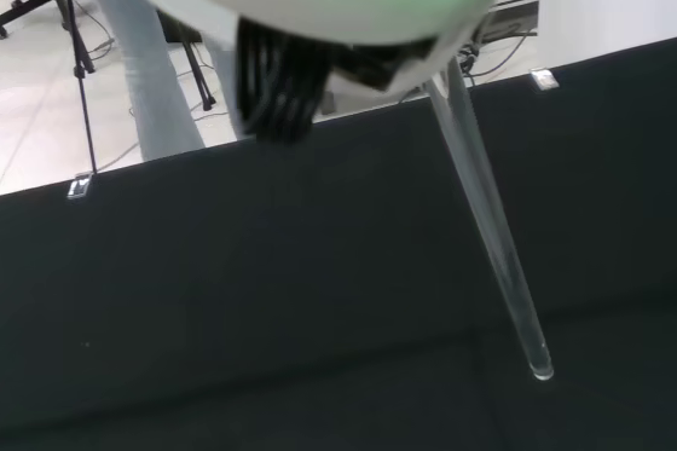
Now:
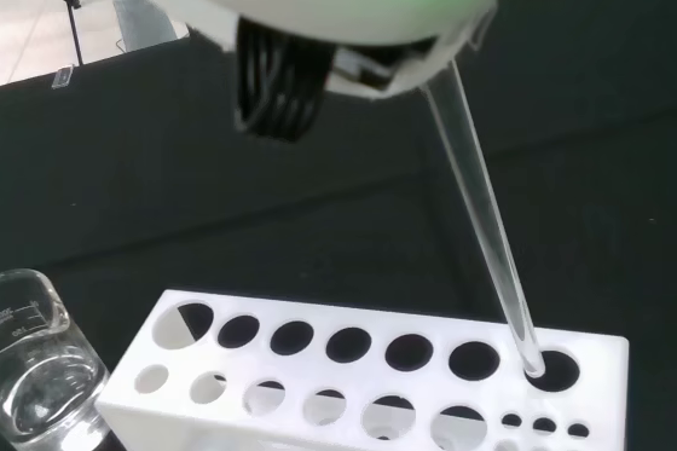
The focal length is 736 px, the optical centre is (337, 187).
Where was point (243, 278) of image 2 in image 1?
out of view
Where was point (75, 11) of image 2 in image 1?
[88, 79]
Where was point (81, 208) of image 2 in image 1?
[92, 351]
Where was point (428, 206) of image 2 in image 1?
[479, 377]
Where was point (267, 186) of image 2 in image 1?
[297, 338]
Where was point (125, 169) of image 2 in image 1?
[141, 305]
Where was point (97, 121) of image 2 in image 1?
[113, 242]
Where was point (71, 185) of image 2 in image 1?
[83, 321]
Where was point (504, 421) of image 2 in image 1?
out of view
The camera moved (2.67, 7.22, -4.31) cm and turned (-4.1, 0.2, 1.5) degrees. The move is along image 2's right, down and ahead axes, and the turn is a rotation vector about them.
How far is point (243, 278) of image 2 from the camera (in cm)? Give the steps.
Match in image 1: out of view, so can't triangulate
Depth ≈ 51.3 cm
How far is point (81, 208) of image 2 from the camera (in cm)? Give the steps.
Match in image 1: (92, 351)
Lens distortion: small
With the camera's turn undone = (92, 351) rotated by (4.1, -0.2, -1.5) degrees = (96, 303)
Parallax in y = 303 - 208 = 95 px
Pixels from centre = 303 - 187 = 116 px
Depth = (focal length · move down - pixels from centre · move ahead) / parallax = (736 · 7.22 - 116 · (-4.31)) / 95 = (5313.92 - (-499.96)) / 95 = 5813.88 / 95 = 61.2 cm
